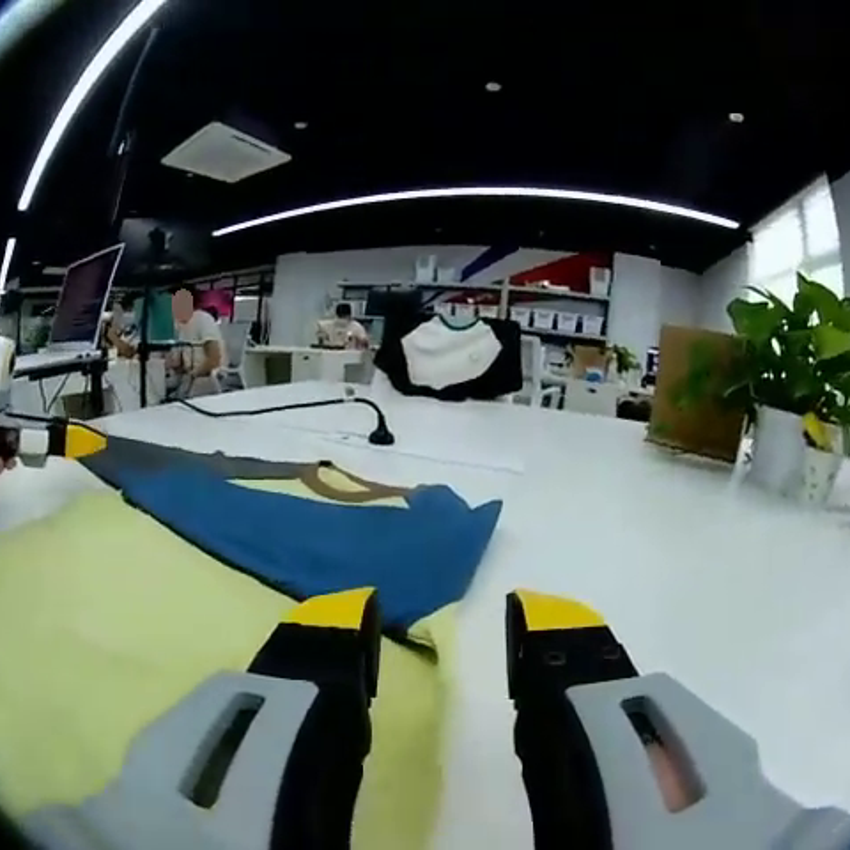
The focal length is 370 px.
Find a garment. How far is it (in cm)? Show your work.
Pixel: (431, 358)
Opposite edges: (378, 352), (521, 363)
Size in pixels = sqrt((521 - 378)^2 + (363 - 352)^2) = 143 px
Actual size: about 46.1 cm
Distance from the camera = focal length * actual size / size in pixels = 370 * 46.1 / 143 = 119.3 cm
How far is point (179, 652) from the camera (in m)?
0.123
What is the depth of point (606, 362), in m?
2.792
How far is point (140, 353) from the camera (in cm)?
145.7
